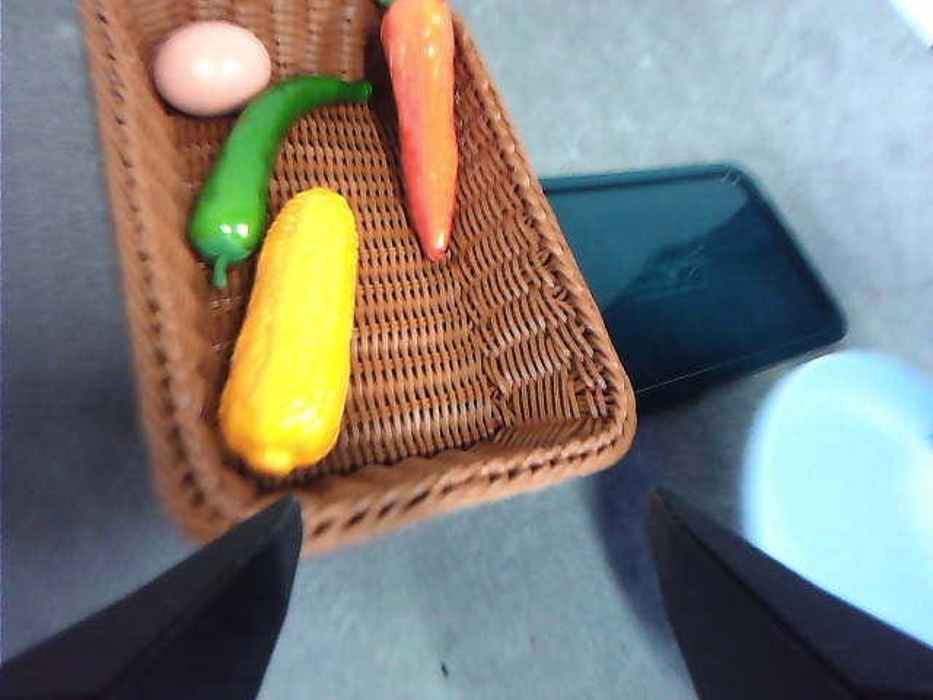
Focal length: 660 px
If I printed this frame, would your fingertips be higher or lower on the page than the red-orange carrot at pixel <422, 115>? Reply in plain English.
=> The fingertips are lower in the frame.
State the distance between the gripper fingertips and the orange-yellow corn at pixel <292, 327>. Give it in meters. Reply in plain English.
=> roughly 0.162 meters
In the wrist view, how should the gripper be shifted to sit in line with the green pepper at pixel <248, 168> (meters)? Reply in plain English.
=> The offset is 0.107 meters to the left and 0.042 meters up.
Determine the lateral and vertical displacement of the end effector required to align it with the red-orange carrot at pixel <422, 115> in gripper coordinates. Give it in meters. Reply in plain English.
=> To line the gripper up with the red-orange carrot at pixel <422, 115> in its own frame, it should move 0.031 meters to the left and 0.065 meters up.
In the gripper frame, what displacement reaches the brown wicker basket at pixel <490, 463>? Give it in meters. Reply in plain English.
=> The hand-frame displacement from the fingertips to the brown wicker basket at pixel <490, 463> is 0.004 meters to the right, 0.060 meters down and 0.121 meters forward.
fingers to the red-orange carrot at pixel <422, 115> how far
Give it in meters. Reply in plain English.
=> I estimate 0.278 meters.
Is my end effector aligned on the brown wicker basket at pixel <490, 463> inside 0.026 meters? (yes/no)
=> no
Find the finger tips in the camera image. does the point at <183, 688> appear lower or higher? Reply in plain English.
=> In the camera image, the point at <183, 688> appears lower than the finger tips.
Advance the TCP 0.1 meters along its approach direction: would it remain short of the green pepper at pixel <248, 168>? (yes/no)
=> yes
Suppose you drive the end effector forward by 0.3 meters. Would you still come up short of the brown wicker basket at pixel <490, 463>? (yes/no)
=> no
